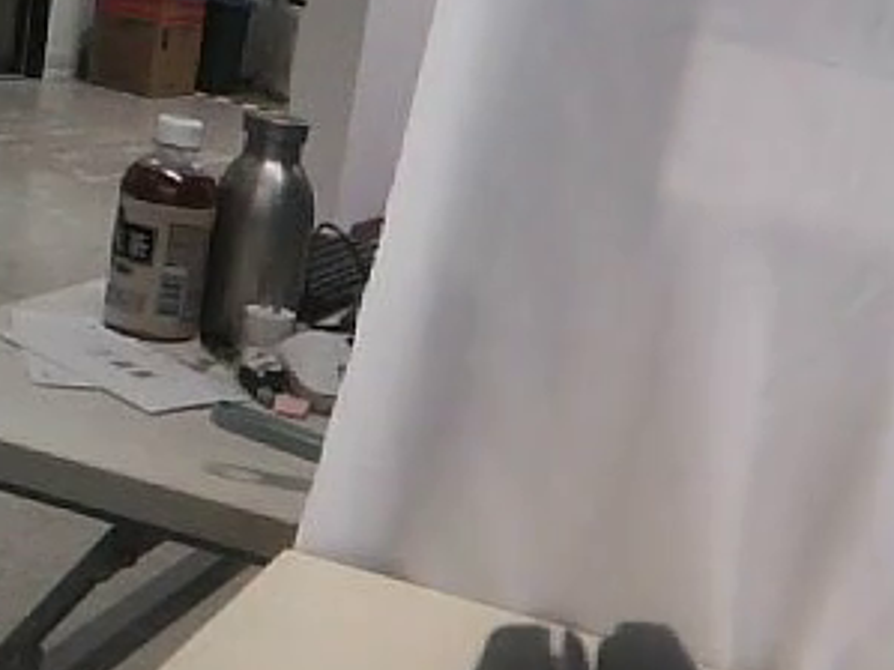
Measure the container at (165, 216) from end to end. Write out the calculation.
True size ≈ 15.5 cm
Edge pixels: (148, 335), (180, 119)
Apparent size = √((180 - 148)² + (335 - 119)²) = 218 px
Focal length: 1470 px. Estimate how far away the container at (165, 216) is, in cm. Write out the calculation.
Distance from the camera = focal length × true size / apparent size = 1470 × 15.5 / 218 = 104.5 cm
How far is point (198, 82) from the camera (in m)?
5.784
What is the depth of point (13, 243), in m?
3.776
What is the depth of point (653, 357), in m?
0.681
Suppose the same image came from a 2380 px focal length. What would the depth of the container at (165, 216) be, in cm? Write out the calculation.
Distance from the camera = focal length × true size / apparent size = 2380 × 15.5 / 218 = 169.2 cm
